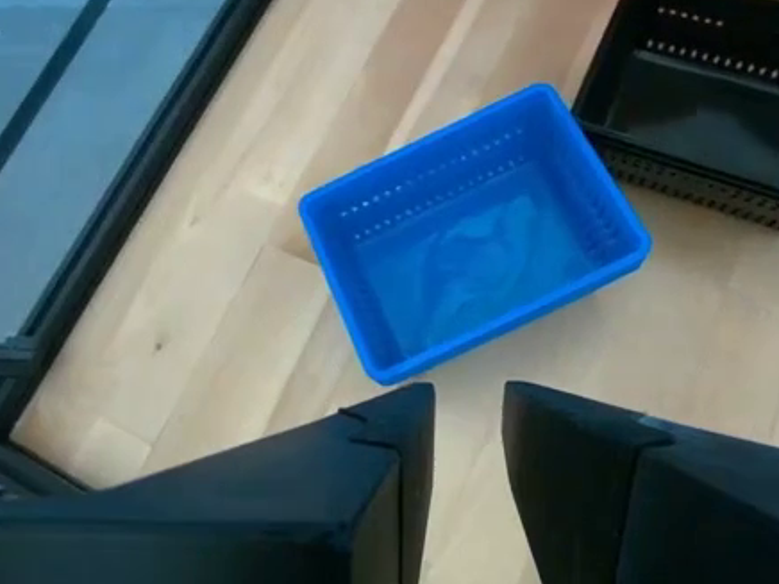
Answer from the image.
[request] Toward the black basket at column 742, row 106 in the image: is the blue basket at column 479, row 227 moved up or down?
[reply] up
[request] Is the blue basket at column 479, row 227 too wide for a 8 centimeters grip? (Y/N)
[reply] Y
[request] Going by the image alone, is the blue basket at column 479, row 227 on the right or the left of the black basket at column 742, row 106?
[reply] left
